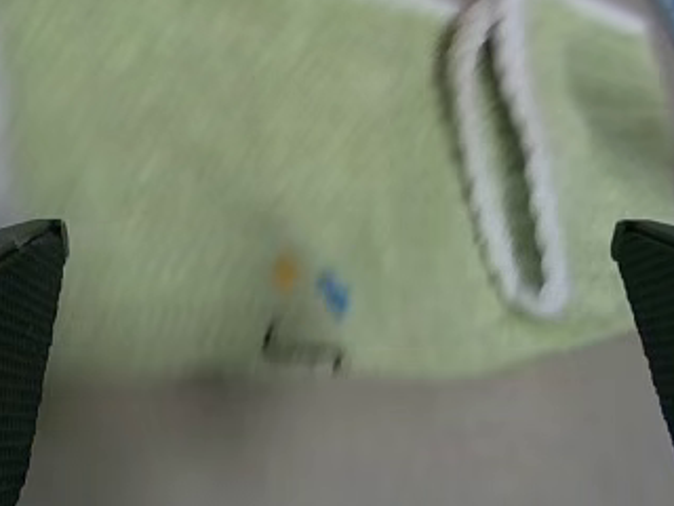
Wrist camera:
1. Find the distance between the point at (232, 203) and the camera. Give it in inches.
7.5 in
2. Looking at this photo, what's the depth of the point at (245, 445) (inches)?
7.1 in
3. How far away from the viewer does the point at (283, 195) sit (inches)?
8.0 in
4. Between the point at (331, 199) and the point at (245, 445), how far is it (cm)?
6.7 cm
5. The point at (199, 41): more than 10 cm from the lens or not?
yes
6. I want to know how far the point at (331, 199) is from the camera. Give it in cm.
21.6 cm
